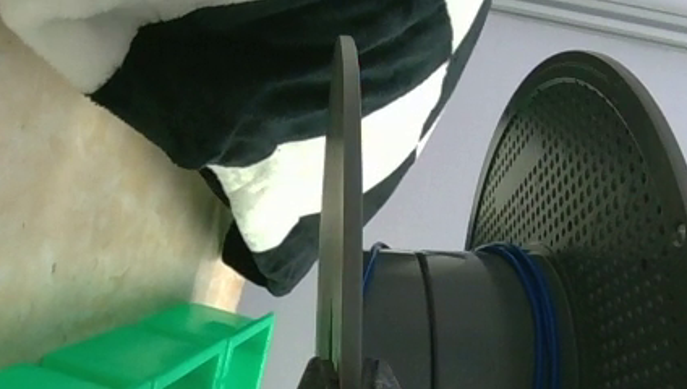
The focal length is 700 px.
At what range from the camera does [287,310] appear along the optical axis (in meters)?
0.846

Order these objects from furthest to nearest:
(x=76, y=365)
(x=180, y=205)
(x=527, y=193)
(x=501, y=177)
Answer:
(x=180, y=205) → (x=76, y=365) → (x=501, y=177) → (x=527, y=193)

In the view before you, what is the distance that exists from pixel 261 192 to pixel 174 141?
0.177m

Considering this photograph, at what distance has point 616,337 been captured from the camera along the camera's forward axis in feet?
0.487

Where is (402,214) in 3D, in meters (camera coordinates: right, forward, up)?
(0.071, 0.848, -0.026)

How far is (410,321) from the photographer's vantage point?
171 mm

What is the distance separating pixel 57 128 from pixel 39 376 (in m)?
0.138

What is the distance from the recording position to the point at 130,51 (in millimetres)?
261

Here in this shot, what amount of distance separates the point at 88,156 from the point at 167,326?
0.532 ft

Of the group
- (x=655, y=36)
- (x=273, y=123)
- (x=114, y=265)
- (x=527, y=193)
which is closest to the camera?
(x=527, y=193)

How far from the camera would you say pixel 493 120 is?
85.3cm

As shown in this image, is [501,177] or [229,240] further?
[229,240]

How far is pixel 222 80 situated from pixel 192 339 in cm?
27.3

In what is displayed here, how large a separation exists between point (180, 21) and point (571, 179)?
16.2cm

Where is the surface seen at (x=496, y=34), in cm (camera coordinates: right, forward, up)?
(18.5, 86.8, 19.1)

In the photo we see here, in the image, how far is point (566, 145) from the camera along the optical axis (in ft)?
0.611

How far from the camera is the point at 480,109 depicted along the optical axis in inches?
33.74

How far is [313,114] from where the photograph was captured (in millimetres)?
356

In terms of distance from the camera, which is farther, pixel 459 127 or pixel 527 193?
pixel 459 127

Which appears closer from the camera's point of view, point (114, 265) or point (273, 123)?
point (273, 123)

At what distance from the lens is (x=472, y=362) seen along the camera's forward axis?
6.62 inches

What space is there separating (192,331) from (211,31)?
30.4 centimetres

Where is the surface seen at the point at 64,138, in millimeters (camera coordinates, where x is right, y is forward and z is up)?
(-158, 402, 31)
